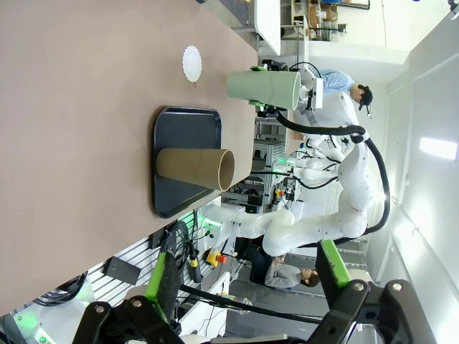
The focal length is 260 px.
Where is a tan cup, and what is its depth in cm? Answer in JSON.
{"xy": [204, 168], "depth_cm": 50.1}
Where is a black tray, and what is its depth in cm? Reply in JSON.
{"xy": [181, 127], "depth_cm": 63.1}
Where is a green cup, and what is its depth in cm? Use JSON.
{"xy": [276, 89], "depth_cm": 54.1}
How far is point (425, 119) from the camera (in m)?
2.966
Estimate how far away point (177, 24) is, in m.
0.542
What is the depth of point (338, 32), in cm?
428.8
